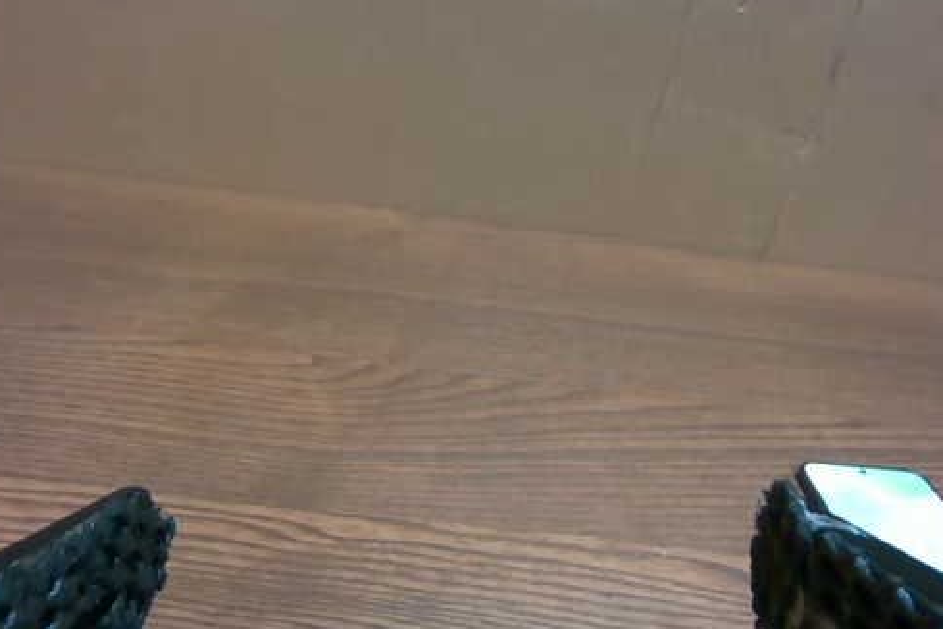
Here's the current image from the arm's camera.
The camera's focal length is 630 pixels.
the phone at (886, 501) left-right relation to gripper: Right
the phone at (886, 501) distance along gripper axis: 18.6 cm
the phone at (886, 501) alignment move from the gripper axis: Right 23.0 cm, down 17.5 cm
